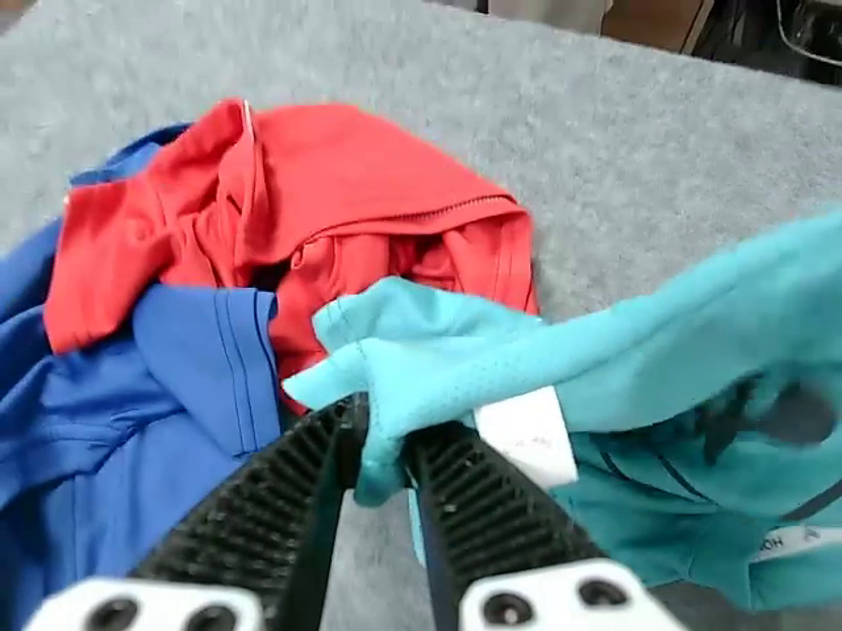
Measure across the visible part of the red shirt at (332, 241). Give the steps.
Actual size ≈ 26.8 cm
Edge pixels: (62, 231), (530, 249)
Apparent size = √((530 - 62)² + (249 - 231)²) = 468 px
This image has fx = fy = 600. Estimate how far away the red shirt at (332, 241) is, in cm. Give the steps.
Distance = focal length × actual size / apparent size = 600 × 26.8 / 468 = 34.4 cm
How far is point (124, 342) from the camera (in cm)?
32.5
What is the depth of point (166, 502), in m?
0.293
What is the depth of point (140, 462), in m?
0.306
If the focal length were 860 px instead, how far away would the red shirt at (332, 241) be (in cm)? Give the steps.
Distance = focal length × actual size / apparent size = 860 × 26.8 / 468 = 49.2 cm
